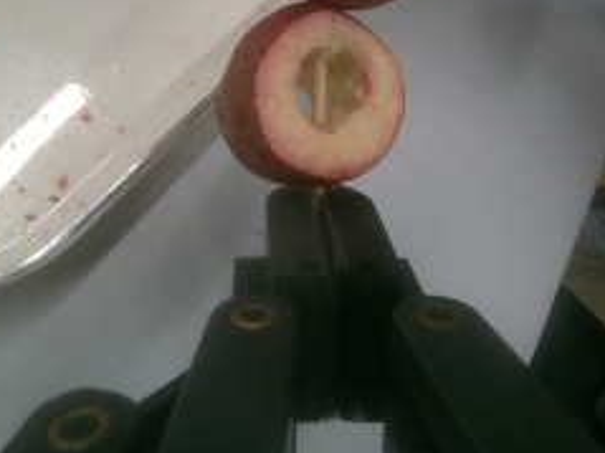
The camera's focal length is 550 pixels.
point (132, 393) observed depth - 4.4 inches
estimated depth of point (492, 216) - 7.2 inches
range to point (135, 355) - 4.5 inches
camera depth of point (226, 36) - 5.8 inches
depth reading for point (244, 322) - 2.7 inches
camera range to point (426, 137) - 7.0 inches
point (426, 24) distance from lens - 7.7 inches
